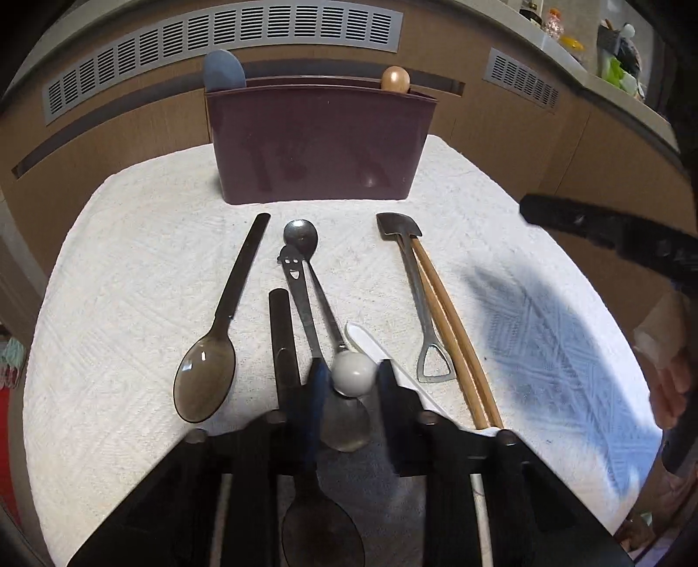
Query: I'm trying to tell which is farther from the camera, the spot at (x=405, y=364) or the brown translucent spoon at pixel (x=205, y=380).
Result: The spot at (x=405, y=364) is the farther one.
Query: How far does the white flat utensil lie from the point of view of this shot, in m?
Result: About 0.148 m from the camera.
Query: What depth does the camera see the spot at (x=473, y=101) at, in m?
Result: Maybe 0.385 m.
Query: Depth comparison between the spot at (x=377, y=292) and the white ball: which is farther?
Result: The spot at (x=377, y=292).
